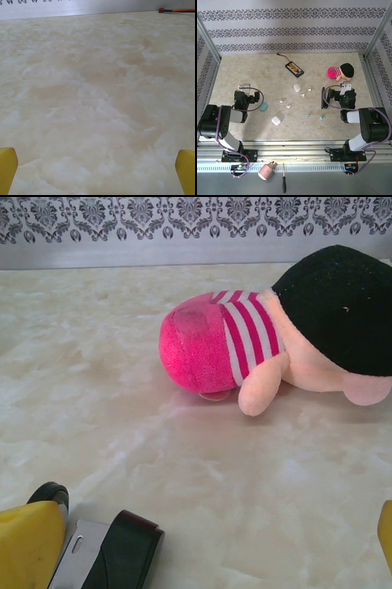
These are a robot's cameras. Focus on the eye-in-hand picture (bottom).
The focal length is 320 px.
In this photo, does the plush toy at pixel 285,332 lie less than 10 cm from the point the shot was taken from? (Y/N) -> N
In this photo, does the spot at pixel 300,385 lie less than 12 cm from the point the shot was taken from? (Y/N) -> N
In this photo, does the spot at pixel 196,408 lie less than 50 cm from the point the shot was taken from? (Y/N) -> Y
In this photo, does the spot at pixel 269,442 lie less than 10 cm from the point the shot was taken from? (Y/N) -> N
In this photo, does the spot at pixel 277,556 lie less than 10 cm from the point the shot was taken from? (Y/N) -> N
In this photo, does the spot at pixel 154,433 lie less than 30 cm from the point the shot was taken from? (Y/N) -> Y
